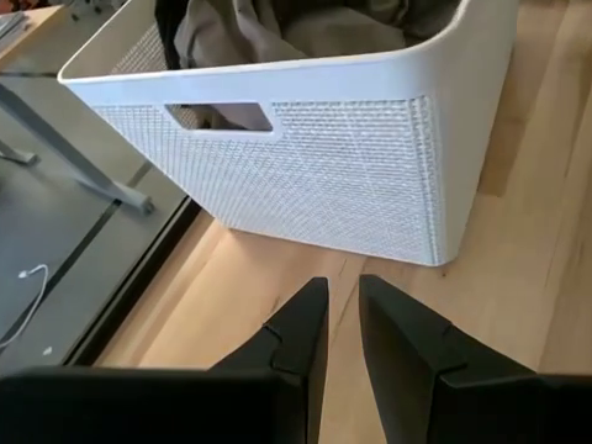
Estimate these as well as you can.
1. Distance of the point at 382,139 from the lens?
21.8 cm
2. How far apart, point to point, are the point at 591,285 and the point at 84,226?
223.8 cm
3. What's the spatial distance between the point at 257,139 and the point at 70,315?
180.2 cm
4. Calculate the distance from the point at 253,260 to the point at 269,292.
4.6 cm
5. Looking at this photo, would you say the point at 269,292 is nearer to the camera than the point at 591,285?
No
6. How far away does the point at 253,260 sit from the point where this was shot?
41.7 cm
